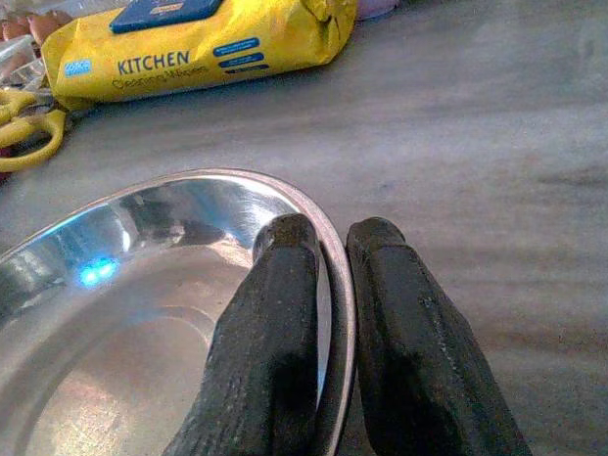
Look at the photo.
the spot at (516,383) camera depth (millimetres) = 95
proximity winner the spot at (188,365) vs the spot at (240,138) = spot at (188,365)
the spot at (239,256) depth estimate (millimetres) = 156
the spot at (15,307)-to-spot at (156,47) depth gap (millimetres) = 119
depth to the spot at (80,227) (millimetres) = 167
